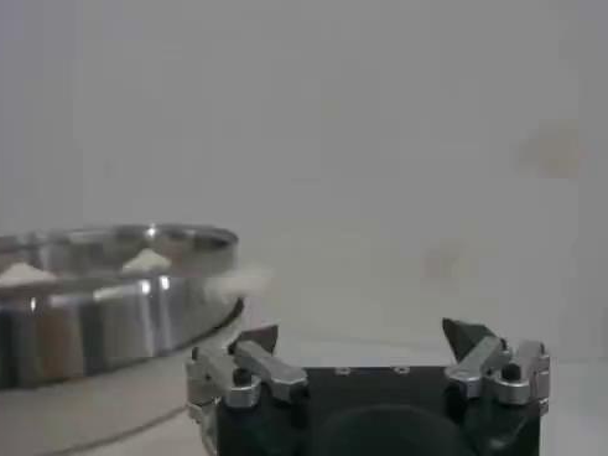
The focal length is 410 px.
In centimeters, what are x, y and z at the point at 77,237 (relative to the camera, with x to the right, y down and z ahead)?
(-28.5, 1.2, 53.7)

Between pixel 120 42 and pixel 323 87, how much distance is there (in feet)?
1.217

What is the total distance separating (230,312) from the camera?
396 mm

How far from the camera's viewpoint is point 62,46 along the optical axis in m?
0.763

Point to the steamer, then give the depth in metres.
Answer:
[81, 304], 0.294 metres

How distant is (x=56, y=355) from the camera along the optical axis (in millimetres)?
293

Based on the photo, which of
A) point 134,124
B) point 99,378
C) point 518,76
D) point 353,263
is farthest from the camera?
point 134,124

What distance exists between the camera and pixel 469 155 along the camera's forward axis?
1.945 ft

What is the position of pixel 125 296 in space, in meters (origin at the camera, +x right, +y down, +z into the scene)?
(-0.130, 0.051, 0.309)

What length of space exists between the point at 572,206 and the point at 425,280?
24.7 centimetres

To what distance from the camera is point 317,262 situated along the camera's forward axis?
686mm

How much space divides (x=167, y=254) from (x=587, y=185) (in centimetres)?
59.7

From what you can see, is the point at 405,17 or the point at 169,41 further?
the point at 169,41

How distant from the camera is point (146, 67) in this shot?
2.368 feet

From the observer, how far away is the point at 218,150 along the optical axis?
0.706 metres

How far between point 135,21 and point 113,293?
59.1 centimetres

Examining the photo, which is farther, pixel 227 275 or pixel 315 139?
pixel 315 139

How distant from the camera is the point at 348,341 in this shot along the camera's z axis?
68.0 cm
